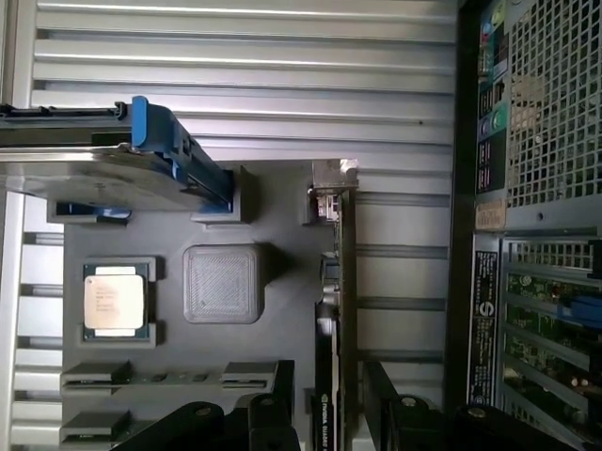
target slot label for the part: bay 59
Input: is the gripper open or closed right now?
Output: open, with a gap between the fingers
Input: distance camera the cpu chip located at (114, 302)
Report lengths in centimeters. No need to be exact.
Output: 26 centimetres
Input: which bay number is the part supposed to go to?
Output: it should go to bay 59.
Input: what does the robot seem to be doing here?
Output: it looks like it's handling computer parts from a grey tray, probably to put them in or take them out of a pc.
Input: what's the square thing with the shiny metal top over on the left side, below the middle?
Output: it's a cpu chip sitting in a grey holder.
